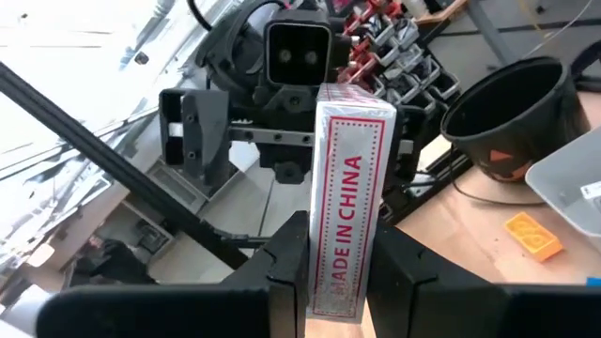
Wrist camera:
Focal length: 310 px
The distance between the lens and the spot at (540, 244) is 0.37 m.
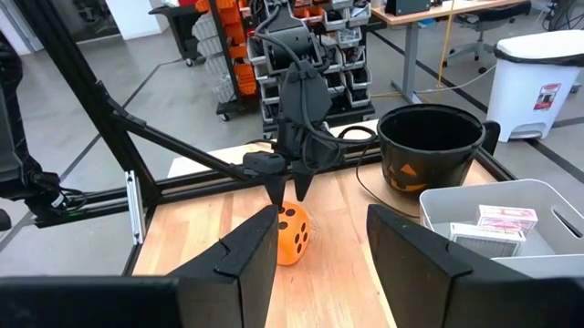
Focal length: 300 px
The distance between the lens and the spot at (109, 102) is 0.53 m.
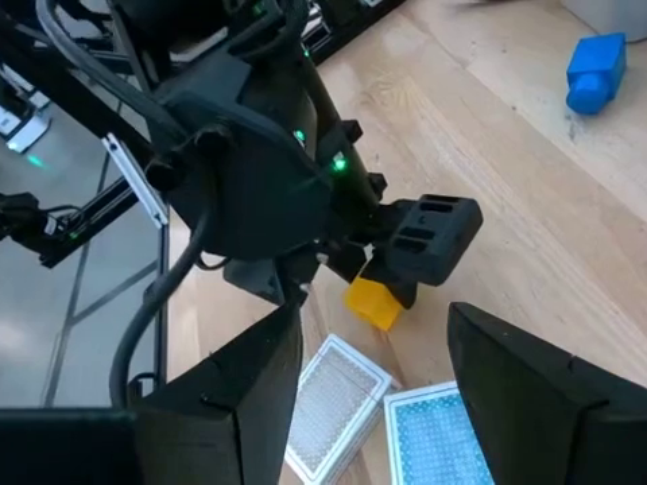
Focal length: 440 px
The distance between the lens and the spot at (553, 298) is 0.28 m.
